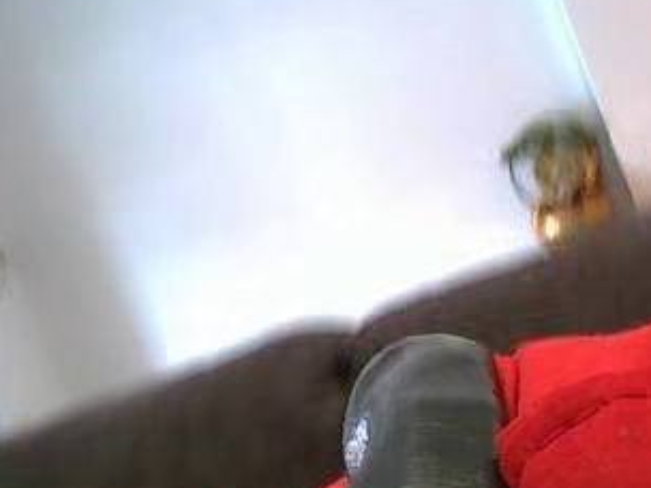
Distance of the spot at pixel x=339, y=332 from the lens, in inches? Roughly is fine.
Approximately 31 inches
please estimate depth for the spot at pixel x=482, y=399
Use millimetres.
Approximately 69 millimetres
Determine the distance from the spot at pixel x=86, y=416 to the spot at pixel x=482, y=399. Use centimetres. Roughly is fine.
Approximately 84 centimetres
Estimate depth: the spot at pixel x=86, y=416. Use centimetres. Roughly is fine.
Approximately 86 centimetres
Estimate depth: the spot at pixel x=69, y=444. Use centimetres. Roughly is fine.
Approximately 84 centimetres
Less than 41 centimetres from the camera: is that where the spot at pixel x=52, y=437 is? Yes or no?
No
